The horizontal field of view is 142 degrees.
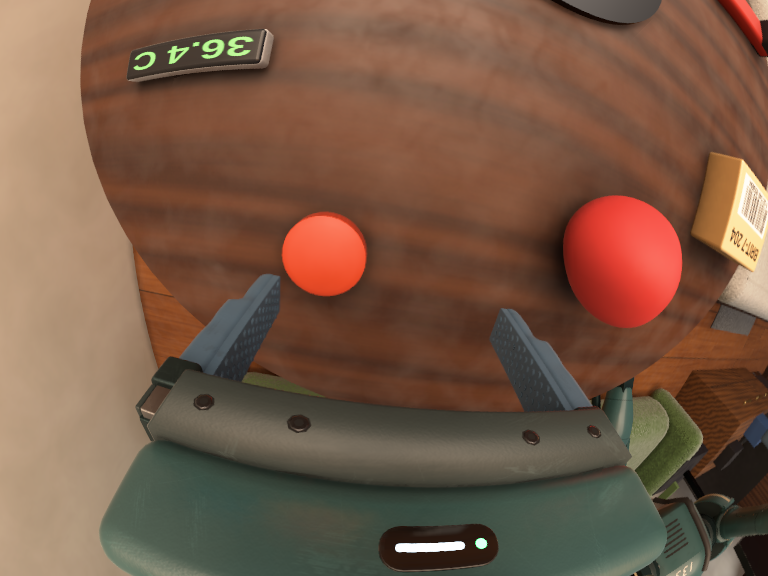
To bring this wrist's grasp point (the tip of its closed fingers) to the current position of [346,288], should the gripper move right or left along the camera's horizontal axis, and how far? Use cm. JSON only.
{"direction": "left", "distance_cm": 3.1}

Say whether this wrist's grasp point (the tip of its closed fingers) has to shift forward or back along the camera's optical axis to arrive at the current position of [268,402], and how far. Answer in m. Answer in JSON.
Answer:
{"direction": "back", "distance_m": 0.094}

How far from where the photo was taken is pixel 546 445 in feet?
0.19

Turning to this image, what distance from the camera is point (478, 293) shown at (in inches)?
9.67

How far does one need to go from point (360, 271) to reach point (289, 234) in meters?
0.06

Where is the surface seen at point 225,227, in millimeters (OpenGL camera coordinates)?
(-125, 48, -221)

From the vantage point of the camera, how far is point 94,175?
68.3 centimetres

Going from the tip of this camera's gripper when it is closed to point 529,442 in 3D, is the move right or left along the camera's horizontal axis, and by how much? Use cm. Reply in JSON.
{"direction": "right", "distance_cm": 2.9}

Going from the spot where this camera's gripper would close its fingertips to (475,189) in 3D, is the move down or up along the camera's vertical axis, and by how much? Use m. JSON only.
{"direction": "up", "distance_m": 0.082}

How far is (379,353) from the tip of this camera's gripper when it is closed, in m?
0.13

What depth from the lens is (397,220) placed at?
0.22m

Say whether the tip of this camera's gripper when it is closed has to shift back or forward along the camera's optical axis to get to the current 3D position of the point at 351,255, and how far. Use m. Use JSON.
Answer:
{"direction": "forward", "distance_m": 0.056}

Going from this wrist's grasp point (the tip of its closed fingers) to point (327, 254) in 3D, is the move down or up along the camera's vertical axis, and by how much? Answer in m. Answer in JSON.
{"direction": "up", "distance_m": 0.034}

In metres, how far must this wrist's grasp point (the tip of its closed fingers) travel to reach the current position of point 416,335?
0.12

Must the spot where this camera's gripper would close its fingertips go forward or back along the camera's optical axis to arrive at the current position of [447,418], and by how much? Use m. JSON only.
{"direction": "back", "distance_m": 0.090}

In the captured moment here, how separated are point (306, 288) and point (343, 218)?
0.06 metres

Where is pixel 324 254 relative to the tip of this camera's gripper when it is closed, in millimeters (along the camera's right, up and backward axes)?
(-44, 34, -56)

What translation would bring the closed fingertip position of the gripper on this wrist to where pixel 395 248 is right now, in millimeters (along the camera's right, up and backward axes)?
(5, 40, -77)

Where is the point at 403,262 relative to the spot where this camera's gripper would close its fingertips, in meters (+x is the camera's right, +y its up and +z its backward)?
(0.011, 0.030, -0.082)

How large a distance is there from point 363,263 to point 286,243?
0.183 ft
